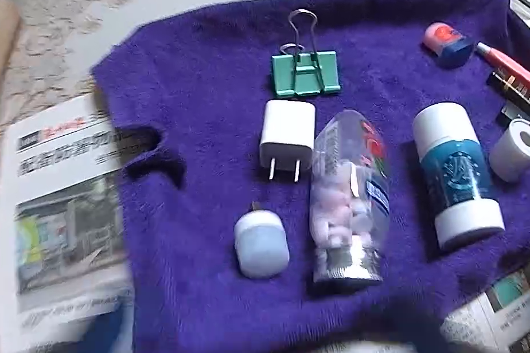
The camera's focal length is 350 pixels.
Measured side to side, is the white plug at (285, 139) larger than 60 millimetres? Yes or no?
No.
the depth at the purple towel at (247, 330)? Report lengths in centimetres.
~12.1 centimetres.
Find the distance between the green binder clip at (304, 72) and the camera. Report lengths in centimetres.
~21.0 centimetres.
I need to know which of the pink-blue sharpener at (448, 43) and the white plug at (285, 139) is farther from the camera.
The pink-blue sharpener.
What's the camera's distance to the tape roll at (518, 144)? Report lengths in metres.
~0.164 metres.
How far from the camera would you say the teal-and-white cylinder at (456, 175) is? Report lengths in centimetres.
~15.2 centimetres.
